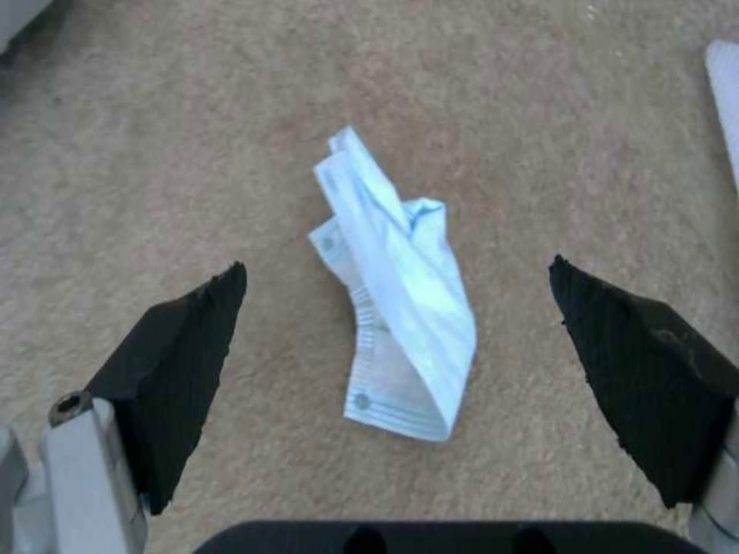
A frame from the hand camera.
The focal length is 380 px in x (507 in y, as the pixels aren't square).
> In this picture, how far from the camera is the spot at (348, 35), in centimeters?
About 25.8 cm.
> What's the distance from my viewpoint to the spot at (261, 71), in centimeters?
About 24.4 cm.
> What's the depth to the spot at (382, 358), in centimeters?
About 18.4 cm.
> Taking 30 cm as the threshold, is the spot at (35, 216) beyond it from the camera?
Nope.
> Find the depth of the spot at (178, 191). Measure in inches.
About 8.5 in.
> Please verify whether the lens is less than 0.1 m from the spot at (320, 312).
Nope.
